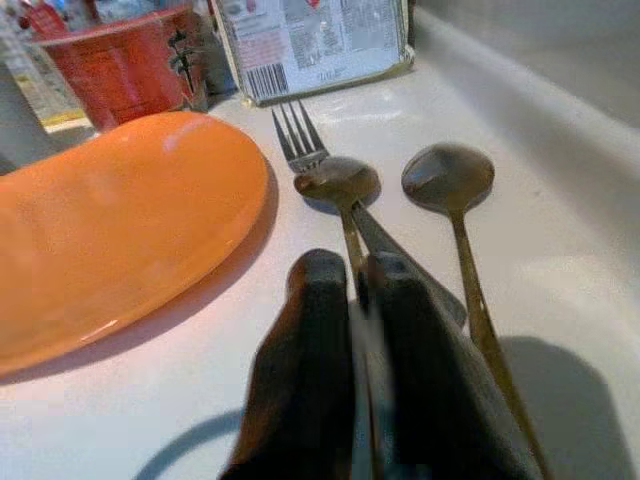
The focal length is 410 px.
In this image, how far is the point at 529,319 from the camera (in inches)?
4.52

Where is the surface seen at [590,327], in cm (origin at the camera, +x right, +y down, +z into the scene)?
(7.3, 2.5, 10.9)

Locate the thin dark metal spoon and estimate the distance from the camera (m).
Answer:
(340, 190), 0.190 m

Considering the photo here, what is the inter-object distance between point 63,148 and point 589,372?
1.270ft

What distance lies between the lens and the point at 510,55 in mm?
205

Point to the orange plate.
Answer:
(111, 241)

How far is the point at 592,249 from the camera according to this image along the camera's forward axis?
0.13 m

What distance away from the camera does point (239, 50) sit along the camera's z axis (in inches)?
12.03

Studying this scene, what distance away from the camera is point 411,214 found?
0.17 metres

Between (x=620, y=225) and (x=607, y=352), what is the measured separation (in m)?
0.05

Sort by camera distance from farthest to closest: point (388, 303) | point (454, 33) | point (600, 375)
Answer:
1. point (454, 33)
2. point (600, 375)
3. point (388, 303)

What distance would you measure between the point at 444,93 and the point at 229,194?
16.6 cm

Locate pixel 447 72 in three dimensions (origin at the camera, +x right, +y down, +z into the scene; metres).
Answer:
(0.087, -0.113, 0.280)

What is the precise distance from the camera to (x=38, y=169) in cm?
27.0

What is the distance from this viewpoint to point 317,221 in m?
0.17

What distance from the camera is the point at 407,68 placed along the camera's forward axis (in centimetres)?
32.8

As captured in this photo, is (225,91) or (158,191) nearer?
(158,191)

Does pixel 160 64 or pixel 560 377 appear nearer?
pixel 560 377

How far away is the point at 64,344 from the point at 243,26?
0.25 m
